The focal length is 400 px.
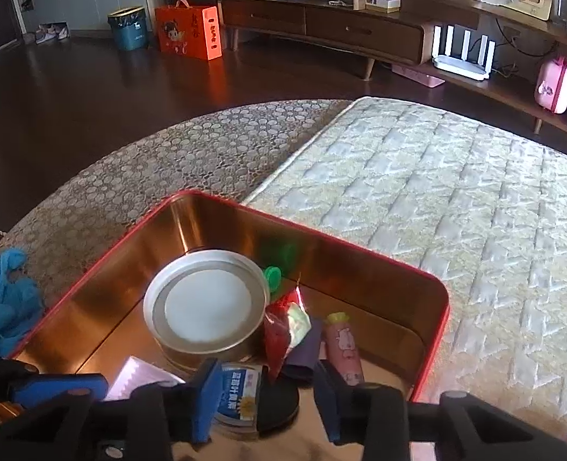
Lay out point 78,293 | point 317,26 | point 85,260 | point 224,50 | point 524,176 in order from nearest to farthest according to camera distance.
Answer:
1. point 78,293
2. point 85,260
3. point 524,176
4. point 317,26
5. point 224,50

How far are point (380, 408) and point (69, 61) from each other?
3271 mm

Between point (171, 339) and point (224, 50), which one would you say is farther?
point (224, 50)

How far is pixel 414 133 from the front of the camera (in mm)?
401

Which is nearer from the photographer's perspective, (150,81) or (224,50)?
(150,81)

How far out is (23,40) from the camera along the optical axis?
369.4cm

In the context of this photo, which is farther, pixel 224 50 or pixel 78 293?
pixel 224 50

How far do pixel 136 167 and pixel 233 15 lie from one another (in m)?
1.881

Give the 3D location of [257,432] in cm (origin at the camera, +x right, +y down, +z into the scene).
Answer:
(-1.4, 10.9, 19.7)

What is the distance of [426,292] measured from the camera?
20.0 centimetres

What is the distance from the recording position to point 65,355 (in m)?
0.204

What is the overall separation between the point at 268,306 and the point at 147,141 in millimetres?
312

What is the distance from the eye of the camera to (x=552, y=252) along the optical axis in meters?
0.289

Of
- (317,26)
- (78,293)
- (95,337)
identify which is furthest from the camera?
(317,26)

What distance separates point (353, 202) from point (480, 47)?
1.502 m

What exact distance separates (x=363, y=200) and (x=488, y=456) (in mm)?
294

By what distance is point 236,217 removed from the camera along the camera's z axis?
0.247 metres

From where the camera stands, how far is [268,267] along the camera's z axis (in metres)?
0.264

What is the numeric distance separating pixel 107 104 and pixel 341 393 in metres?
2.043

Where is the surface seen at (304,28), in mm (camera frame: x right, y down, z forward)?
(106, -955, 1717)

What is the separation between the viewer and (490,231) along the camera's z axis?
0.308 m

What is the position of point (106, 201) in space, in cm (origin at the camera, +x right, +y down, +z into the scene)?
(-17.2, -3.1, 36.5)

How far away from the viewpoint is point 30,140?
164.5cm
